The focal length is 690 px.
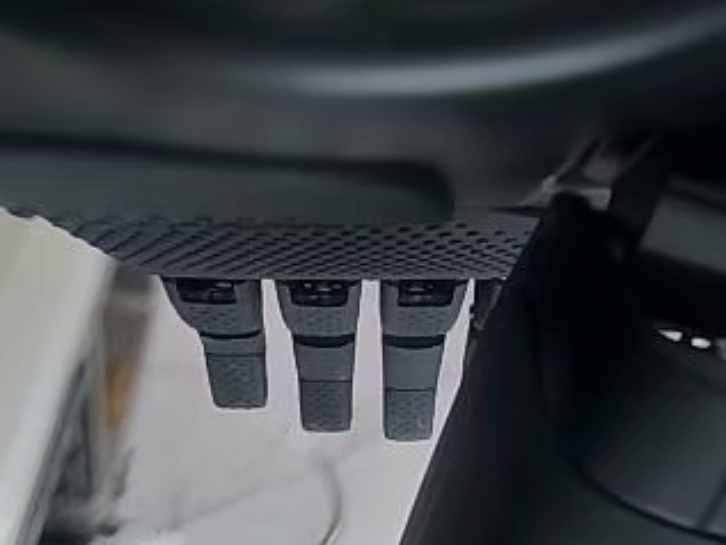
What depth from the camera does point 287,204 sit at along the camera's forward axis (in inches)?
2.47

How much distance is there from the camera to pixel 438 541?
67 mm

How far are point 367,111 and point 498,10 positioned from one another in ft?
0.034

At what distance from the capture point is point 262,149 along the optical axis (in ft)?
0.179

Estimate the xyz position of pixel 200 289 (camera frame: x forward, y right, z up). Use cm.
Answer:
(13.5, -3.1, -0.4)

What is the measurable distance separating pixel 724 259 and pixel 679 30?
1.7 centimetres

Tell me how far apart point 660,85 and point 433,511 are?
0.143 ft

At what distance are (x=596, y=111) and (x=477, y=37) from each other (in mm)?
10

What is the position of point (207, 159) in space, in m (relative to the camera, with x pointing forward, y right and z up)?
(0.056, -0.012, 0.008)

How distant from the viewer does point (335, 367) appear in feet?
0.559

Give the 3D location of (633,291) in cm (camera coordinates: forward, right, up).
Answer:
(5.4, 2.1, -0.2)

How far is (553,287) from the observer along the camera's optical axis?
0.059m

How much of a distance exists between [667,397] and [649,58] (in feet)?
0.078

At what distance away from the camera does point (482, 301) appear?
0.136 metres

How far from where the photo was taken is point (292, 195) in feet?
0.199

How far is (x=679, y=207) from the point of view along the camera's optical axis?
0.175ft

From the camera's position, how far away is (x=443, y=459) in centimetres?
6.9

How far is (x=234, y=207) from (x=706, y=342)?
0.131 feet
